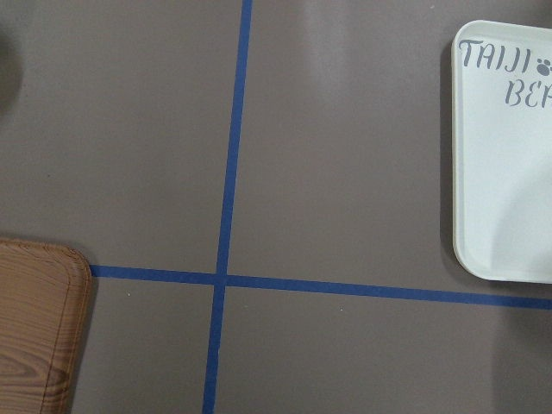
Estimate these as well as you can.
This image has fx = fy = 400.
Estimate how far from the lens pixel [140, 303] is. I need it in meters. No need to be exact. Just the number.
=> 0.35
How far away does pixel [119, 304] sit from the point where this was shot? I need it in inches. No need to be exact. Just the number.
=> 14
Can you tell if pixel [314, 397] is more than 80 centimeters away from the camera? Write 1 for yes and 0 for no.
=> 0
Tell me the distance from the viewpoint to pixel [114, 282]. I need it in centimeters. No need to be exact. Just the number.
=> 35
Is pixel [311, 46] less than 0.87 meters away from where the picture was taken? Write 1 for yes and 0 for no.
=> 1
